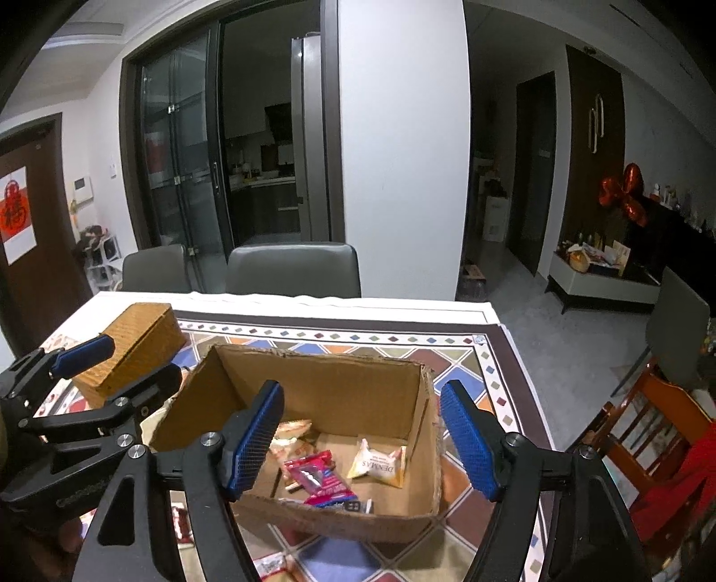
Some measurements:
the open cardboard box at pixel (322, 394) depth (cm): 28.7
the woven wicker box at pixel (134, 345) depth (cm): 36.0
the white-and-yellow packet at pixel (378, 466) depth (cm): 26.3
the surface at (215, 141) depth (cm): 117.4
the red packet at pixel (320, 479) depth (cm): 25.2
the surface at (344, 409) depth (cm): 29.8
